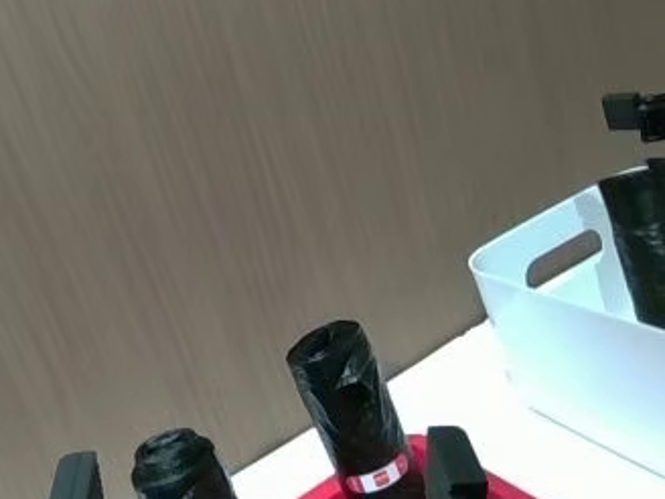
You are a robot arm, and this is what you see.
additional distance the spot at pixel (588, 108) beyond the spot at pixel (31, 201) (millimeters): 252
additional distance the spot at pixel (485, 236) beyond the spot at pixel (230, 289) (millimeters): 126
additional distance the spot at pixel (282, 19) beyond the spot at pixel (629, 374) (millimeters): 91
